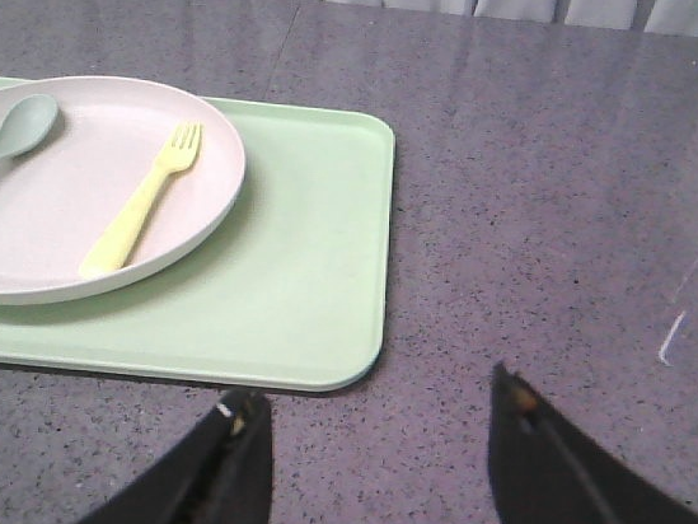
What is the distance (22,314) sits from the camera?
0.351 m

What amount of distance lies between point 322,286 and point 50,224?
0.179m

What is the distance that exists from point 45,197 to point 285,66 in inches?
9.93

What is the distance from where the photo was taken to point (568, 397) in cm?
33.0

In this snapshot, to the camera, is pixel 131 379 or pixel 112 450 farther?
pixel 131 379

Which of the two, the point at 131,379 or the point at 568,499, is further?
the point at 131,379

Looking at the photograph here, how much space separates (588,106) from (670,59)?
15.4 centimetres

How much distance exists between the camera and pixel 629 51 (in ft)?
2.104

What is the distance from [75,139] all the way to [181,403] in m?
0.255

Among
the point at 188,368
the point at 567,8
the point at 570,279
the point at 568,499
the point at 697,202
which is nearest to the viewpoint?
the point at 568,499

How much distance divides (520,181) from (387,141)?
0.106 m

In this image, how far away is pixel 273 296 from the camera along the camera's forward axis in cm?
36.9

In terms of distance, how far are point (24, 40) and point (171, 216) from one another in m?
0.306

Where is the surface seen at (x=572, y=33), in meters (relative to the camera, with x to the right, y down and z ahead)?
(0.239, -0.243, 0.665)

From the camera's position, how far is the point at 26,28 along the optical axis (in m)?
0.606

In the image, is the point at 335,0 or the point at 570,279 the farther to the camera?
the point at 335,0

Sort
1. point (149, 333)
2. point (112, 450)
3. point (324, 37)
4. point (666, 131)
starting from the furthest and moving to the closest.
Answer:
point (324, 37), point (666, 131), point (149, 333), point (112, 450)

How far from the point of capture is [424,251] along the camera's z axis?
0.407 meters

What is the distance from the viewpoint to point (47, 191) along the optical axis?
428 millimetres

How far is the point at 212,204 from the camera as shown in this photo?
1.396ft

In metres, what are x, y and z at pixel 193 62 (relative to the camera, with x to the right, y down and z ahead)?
(-0.141, -0.181, 0.577)

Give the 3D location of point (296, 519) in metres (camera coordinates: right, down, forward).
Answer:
(-0.023, 0.113, 0.277)

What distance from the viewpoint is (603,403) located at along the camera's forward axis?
0.327 m
